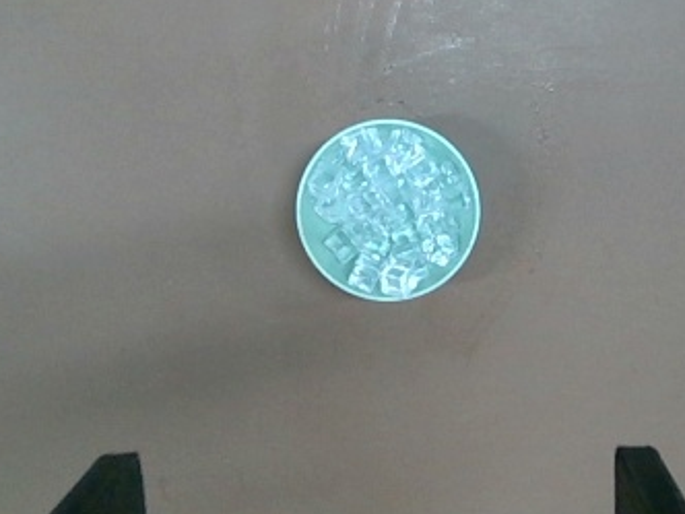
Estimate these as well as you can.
Distance from the fingertips to the green bowl at pixel (327,240): 17.2 in.
